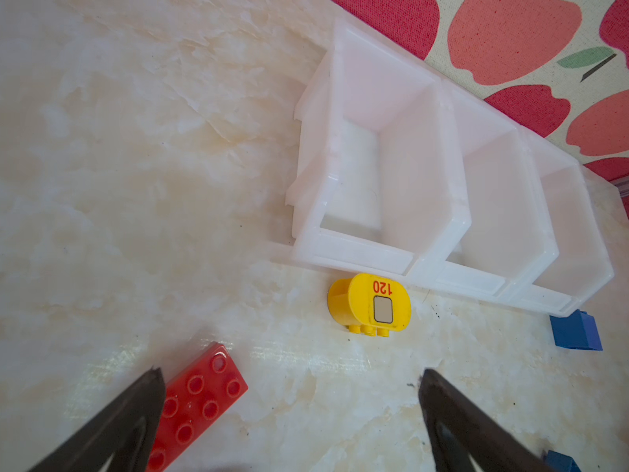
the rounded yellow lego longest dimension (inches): 2.8
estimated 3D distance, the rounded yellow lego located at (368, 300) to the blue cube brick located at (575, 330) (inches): 12.8
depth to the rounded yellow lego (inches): 8.2
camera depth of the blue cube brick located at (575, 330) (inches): 13.0
